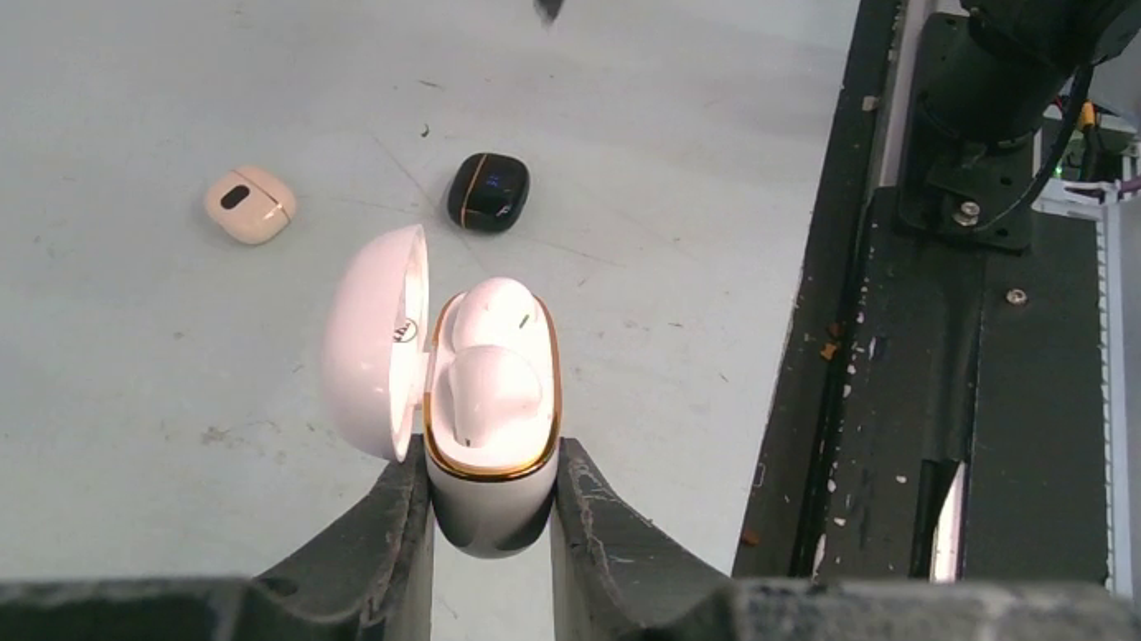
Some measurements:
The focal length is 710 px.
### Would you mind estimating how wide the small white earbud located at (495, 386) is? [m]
0.014 meters.

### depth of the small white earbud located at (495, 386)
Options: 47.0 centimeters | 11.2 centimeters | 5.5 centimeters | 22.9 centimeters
11.2 centimeters

